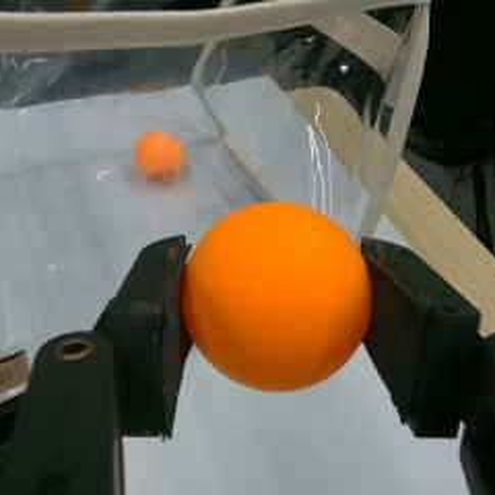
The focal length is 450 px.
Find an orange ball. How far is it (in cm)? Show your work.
Position in the image: (159, 153)
Edge pixels: (135, 155), (184, 155)
Size in pixels = 184 - 135 = 49 px
Real size: about 4.1 cm
Depth = focal length * real size / size in pixels = 450 * 4.1 / 49 = 37.7 cm
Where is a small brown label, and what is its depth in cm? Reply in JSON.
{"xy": [11, 370], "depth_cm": 22.1}
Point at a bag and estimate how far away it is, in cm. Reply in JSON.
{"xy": [1, 95], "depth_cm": 38.8}
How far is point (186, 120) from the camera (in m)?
0.444
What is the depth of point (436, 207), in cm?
46.1
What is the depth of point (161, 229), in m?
0.355
